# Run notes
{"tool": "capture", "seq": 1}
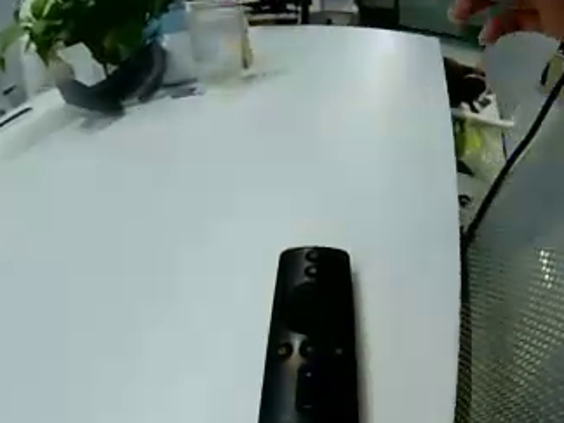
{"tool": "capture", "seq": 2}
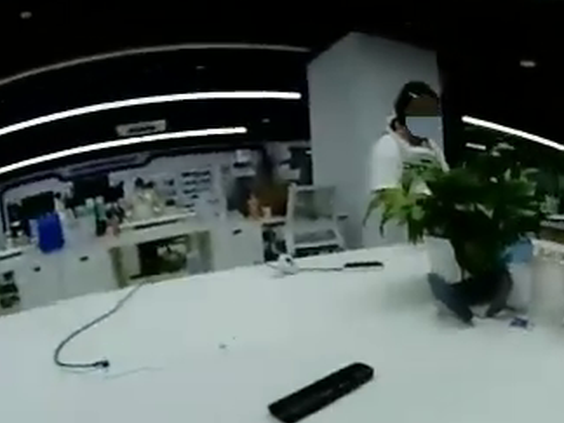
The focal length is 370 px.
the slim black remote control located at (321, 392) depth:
39 centimetres
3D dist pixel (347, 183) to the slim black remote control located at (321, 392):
311 centimetres
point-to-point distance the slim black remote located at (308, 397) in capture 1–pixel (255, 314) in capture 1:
7 centimetres
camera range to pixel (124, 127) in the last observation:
416 centimetres
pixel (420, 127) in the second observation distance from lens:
328 centimetres
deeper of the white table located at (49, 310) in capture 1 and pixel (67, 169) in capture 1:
pixel (67, 169) in capture 1
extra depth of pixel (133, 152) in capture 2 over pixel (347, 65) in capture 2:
98 centimetres
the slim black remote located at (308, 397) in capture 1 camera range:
11 centimetres
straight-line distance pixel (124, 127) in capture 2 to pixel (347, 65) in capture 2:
265 centimetres
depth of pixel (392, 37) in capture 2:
313 centimetres
